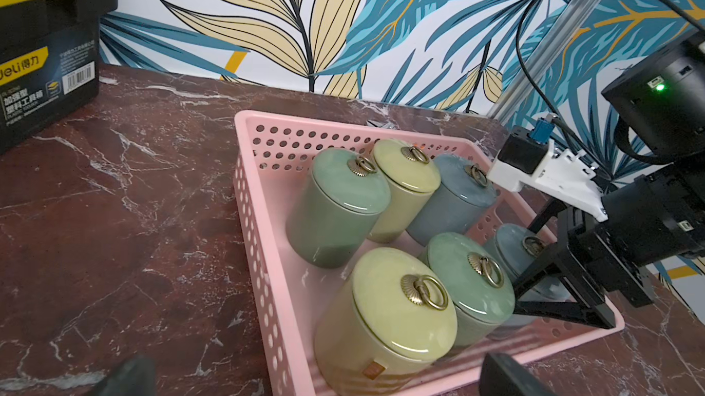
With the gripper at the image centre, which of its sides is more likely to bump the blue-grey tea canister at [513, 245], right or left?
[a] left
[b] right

[b]

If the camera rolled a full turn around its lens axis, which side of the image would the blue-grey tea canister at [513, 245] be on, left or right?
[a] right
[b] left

[a]

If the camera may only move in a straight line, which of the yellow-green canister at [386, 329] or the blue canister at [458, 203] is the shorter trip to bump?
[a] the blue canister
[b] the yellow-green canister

[b]

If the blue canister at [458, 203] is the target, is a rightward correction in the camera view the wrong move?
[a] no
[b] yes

[a]

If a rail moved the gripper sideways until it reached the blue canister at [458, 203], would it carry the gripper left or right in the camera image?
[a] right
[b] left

[a]

